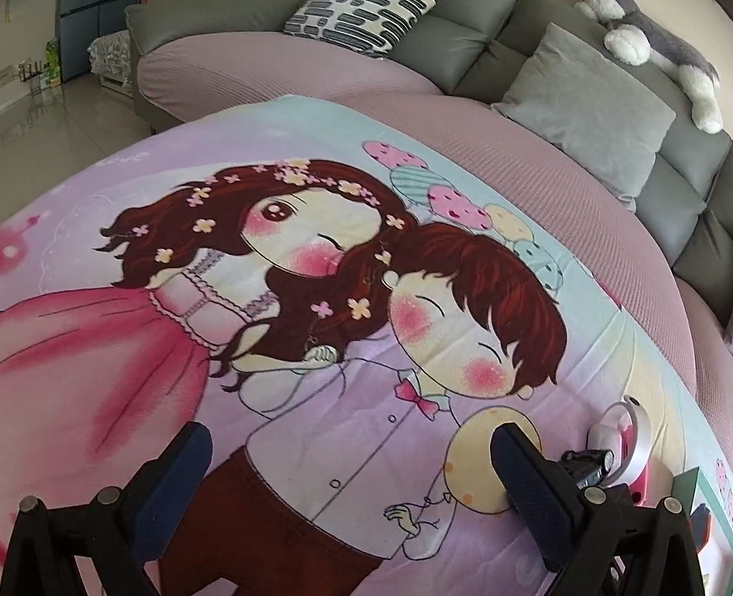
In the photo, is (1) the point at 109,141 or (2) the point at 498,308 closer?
(2) the point at 498,308

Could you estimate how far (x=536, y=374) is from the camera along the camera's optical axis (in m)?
0.186

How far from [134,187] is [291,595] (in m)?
0.267

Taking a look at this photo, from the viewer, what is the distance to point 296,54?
590mm

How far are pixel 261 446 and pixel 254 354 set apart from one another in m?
0.044

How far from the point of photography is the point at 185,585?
0.077 meters

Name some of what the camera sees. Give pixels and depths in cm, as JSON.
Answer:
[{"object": "printed cloth", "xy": [297, 338], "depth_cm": 16.1}]

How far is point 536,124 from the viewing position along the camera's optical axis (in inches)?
22.86

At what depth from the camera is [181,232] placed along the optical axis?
17.8 cm

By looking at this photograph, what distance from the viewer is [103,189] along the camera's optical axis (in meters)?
0.181

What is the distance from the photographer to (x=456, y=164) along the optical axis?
358 mm

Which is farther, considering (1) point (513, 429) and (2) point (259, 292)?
(2) point (259, 292)

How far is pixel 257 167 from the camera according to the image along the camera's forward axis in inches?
8.98

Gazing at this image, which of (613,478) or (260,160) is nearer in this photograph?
(613,478)

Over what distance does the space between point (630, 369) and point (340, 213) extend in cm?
28.1

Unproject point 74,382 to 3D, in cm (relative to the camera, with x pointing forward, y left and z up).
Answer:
(10.6, 13.8, -3.6)

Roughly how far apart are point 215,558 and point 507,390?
0.570ft

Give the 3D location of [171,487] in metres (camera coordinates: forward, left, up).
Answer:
(0.068, 0.054, -0.051)
